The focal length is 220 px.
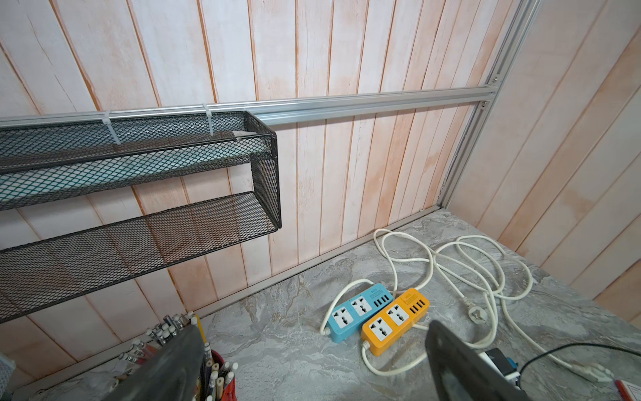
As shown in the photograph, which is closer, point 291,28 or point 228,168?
point 291,28

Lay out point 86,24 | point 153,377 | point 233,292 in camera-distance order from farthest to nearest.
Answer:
point 233,292 → point 86,24 → point 153,377

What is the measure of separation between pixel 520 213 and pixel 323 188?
2.070 feet

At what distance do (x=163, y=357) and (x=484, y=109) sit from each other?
0.888m

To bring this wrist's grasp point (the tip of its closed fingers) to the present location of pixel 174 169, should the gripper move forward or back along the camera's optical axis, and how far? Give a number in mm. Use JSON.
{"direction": "forward", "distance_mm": 127}

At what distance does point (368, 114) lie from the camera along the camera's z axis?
1.687 feet

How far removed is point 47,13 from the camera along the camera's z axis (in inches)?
9.00

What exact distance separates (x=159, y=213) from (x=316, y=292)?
357 millimetres

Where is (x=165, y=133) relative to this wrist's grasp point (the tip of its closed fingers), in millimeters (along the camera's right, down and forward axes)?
(-190, -136, 190)

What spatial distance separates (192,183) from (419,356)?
0.519 metres

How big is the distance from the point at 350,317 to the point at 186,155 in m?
0.404

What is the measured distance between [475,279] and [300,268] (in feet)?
1.498

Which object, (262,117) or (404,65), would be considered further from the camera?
(404,65)

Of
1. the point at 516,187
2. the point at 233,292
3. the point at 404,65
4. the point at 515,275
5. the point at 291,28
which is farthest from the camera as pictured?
the point at 516,187

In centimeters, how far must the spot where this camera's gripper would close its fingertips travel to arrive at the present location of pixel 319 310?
43.9

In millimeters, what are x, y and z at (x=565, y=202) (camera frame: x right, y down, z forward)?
(672, -8, 601)

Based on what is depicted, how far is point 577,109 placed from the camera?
0.545 m

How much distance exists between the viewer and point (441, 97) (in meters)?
0.536

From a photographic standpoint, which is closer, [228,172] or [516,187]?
[228,172]

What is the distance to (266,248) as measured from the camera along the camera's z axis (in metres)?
0.539

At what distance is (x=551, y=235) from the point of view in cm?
64.0

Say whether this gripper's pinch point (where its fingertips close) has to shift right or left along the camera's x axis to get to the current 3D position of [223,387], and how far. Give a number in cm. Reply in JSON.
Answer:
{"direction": "left", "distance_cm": 10.7}

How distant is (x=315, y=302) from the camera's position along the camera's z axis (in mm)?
514

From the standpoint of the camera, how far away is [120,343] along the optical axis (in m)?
0.451

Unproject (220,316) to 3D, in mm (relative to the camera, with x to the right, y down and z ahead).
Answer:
(-202, 222, 480)

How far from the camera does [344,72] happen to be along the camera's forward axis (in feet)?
1.414

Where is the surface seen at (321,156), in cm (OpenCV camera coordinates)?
(1.5, -10.1, 50.0)
